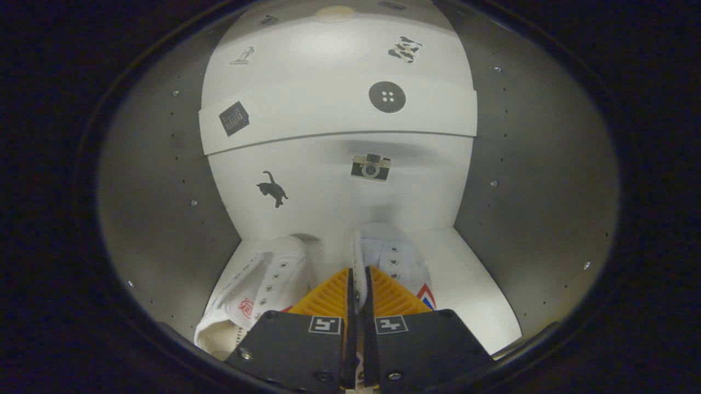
the point at [415, 80] depth from viewpoint:
5 inches
the point at [447, 253] camera depth:
8 inches
the point at [227, 110] depth (from camera):
5 inches
